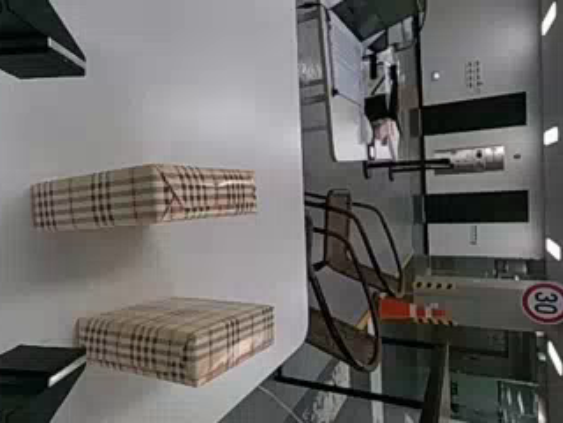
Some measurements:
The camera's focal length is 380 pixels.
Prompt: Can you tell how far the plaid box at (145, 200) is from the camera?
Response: Approx. 19 centimeters.

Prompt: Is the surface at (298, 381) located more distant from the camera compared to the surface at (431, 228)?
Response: No.

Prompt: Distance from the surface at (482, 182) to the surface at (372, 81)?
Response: Approx. 848 centimeters.

